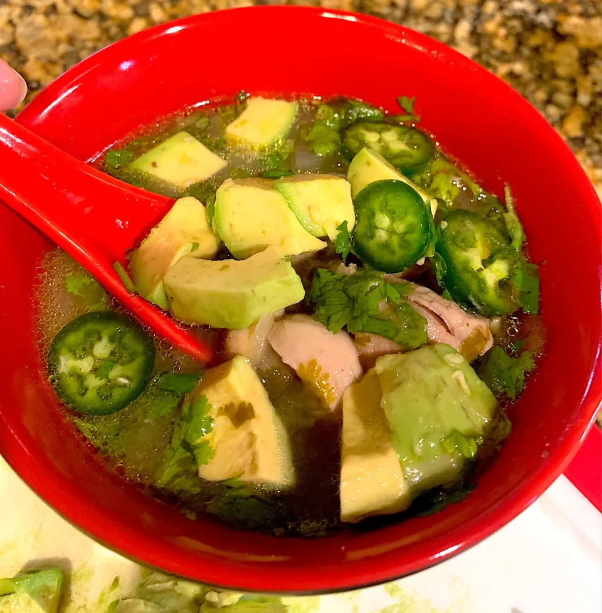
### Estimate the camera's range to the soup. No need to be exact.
23cm.

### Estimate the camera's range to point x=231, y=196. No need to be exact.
22cm.

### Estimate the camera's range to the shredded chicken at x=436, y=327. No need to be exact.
23cm.

